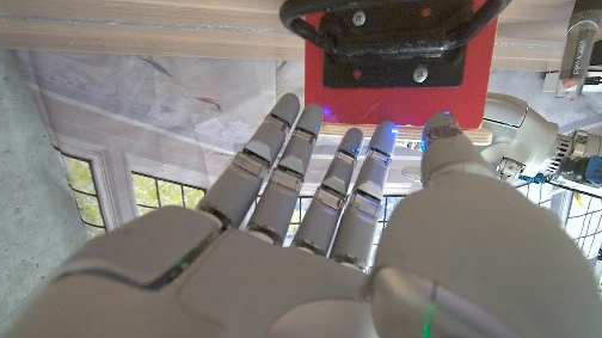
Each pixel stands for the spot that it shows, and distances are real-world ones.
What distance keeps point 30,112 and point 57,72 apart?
0.639 feet

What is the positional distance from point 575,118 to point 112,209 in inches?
49.49

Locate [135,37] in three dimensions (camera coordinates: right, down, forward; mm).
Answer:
(-243, -178, 424)

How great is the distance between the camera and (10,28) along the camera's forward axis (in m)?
0.391

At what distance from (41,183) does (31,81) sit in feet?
0.803

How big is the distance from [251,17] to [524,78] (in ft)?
2.512

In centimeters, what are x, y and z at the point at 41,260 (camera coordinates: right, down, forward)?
(-63.2, 21.1, 68.8)

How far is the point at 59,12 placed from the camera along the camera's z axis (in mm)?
313

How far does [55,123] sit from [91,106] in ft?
0.275

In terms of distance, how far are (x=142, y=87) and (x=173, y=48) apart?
14.5 cm

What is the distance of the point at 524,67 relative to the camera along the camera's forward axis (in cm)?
61.0

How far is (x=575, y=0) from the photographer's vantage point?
0.226 m

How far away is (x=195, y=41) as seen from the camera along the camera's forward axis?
0.436 meters

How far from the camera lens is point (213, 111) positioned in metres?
0.610

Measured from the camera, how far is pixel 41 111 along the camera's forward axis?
60.3cm

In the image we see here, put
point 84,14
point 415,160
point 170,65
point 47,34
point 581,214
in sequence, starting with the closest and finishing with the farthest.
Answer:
point 84,14 < point 47,34 < point 170,65 < point 415,160 < point 581,214

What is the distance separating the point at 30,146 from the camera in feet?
2.222

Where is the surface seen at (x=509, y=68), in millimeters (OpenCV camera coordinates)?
(514, -227, 630)

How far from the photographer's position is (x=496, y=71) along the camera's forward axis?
2.216 ft

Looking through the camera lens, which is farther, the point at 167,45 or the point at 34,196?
the point at 34,196

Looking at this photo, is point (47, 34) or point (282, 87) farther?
point (282, 87)

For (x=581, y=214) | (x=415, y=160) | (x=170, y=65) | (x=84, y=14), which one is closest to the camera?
(x=84, y=14)

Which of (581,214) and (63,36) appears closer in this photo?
(63,36)
